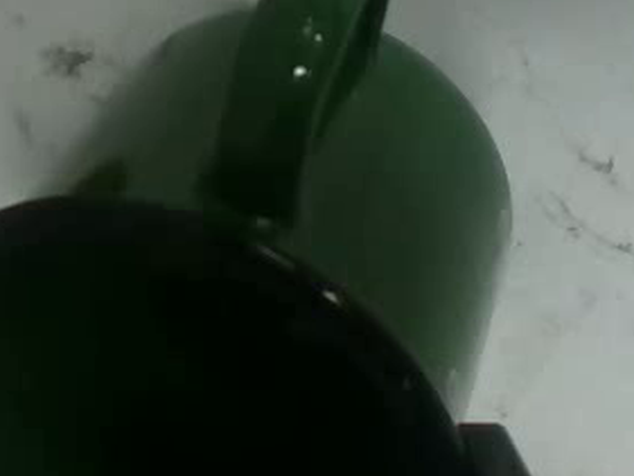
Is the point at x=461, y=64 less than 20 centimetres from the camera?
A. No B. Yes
A.

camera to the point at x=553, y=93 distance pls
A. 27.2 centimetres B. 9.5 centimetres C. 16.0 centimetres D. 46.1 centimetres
A.

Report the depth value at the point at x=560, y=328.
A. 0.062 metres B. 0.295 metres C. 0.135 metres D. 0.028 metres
B.

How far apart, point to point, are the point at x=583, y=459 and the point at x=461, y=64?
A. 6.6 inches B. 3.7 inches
B.

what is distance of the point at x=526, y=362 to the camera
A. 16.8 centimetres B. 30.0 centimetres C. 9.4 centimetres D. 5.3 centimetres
B.

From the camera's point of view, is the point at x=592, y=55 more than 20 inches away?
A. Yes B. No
B.

